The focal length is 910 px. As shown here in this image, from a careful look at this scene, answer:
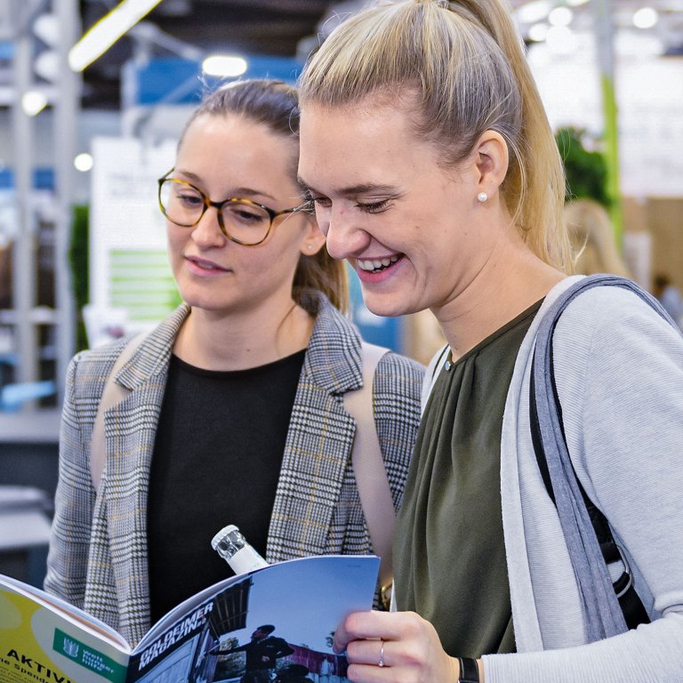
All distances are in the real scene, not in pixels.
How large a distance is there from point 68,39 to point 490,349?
21.0ft

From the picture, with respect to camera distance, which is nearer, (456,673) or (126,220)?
(456,673)

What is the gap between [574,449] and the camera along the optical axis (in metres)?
1.05

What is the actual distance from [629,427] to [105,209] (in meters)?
5.65

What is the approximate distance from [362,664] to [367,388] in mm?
796

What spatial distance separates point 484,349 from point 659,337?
0.30m

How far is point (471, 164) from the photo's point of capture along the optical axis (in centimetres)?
123

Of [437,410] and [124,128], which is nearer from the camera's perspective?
[437,410]

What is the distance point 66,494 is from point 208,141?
0.77m

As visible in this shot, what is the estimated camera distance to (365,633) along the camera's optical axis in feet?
3.42

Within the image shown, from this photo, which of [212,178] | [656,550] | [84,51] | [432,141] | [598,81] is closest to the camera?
[656,550]

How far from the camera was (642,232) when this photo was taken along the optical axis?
5.38m

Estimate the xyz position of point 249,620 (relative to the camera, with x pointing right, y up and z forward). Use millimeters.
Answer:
(-107, -323, 1053)

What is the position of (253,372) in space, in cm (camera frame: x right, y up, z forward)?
(-18, -6, 185)

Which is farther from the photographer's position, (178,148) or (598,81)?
(598,81)

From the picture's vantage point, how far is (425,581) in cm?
127

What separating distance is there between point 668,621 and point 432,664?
0.86ft

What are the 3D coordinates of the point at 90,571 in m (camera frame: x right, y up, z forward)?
(-0.49, -0.44, 1.76)

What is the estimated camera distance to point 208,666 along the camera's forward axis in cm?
107

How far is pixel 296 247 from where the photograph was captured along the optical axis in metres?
1.86

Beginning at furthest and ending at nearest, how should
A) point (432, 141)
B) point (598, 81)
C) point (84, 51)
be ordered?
point (84, 51), point (598, 81), point (432, 141)

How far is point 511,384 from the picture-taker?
1148 mm

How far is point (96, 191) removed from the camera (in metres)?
6.23
